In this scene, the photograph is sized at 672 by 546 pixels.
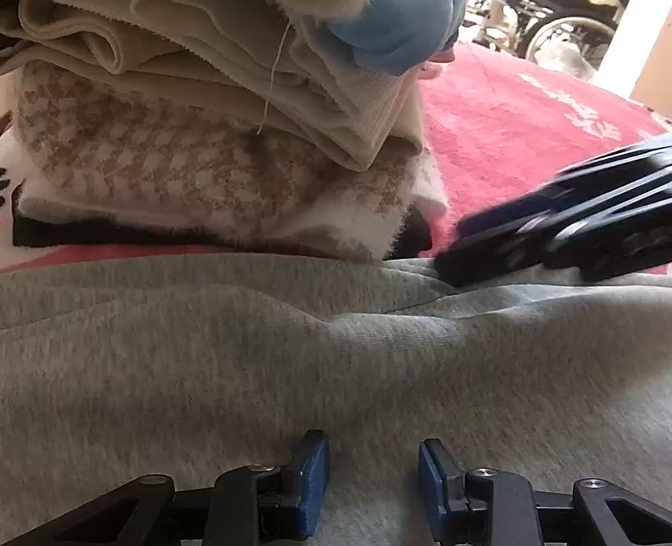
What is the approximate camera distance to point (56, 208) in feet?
0.651

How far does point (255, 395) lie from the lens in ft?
0.473

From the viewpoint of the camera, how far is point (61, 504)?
0.360 ft

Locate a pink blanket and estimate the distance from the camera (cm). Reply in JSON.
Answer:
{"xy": [537, 117], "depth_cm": 44.0}

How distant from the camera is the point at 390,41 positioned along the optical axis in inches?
5.14

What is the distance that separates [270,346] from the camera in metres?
0.152

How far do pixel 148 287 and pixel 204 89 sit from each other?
0.074m

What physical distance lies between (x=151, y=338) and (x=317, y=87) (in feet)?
0.316

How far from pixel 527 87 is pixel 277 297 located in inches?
17.83

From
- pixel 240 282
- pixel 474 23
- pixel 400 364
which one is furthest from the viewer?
pixel 474 23

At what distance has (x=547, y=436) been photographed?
149mm

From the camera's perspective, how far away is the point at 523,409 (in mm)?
156

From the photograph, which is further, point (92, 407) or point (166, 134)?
point (166, 134)

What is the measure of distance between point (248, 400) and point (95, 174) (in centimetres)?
12.0

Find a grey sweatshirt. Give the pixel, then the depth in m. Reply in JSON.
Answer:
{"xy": [172, 376], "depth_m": 0.139}

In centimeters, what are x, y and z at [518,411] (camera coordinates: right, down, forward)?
(6.1, 4.6, 15.5)

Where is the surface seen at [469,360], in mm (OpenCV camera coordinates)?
(45, 29, 161)

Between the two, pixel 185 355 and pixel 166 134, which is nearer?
pixel 185 355

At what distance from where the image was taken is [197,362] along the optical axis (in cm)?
14.5
